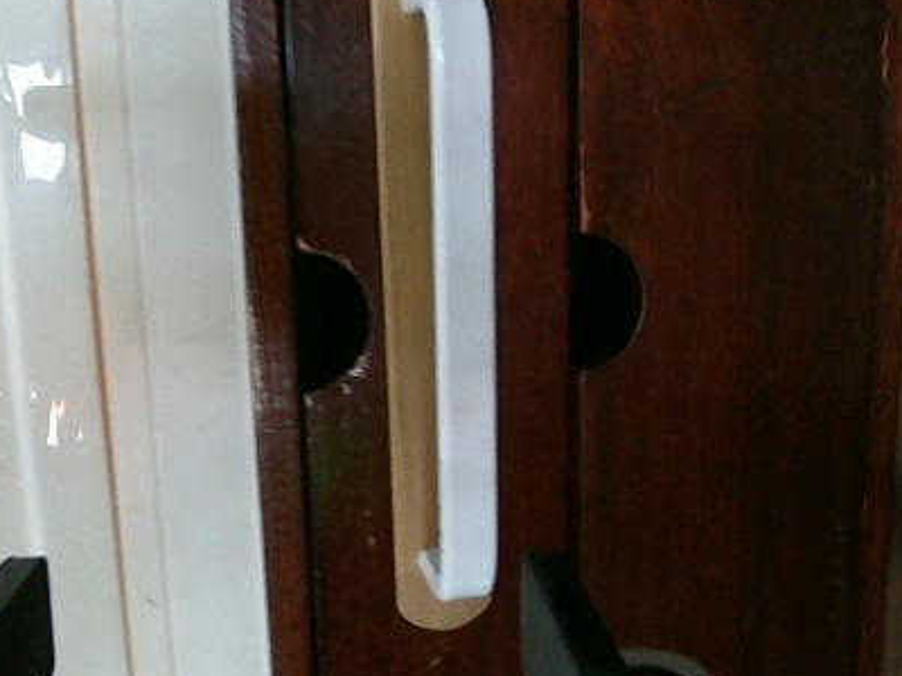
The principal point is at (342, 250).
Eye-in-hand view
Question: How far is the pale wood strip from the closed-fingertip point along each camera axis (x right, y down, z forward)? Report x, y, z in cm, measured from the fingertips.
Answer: [2.6, -4.9, 8.1]

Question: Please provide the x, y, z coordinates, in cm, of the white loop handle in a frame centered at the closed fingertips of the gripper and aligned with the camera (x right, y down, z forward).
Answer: [4.0, -4.3, 5.4]

